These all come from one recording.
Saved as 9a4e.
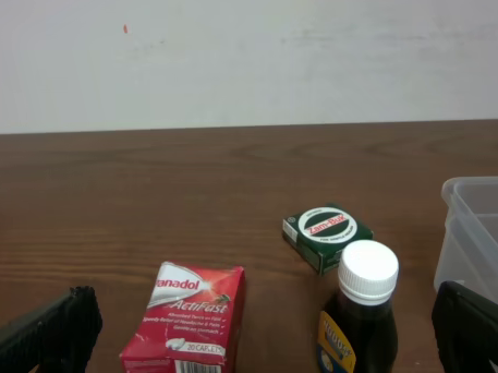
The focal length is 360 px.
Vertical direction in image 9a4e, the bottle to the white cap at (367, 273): up.
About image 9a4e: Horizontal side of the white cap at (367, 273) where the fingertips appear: left
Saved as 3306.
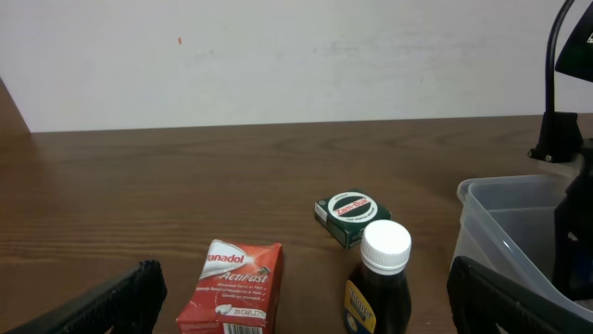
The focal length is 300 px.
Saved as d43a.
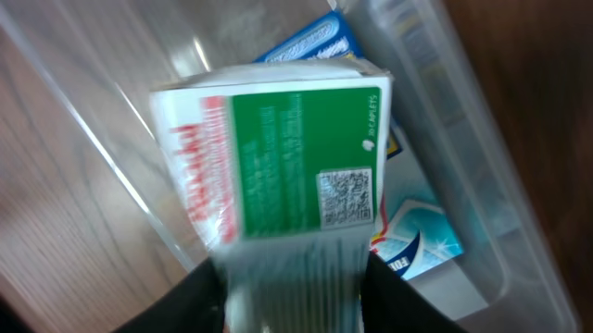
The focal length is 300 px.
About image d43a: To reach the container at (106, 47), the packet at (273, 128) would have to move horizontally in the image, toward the left.
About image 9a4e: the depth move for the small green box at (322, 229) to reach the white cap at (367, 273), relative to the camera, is closer
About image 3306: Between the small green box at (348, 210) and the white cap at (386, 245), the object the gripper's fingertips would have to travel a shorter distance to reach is the white cap.
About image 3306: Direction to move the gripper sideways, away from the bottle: left.
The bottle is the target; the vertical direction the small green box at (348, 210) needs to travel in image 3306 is down.
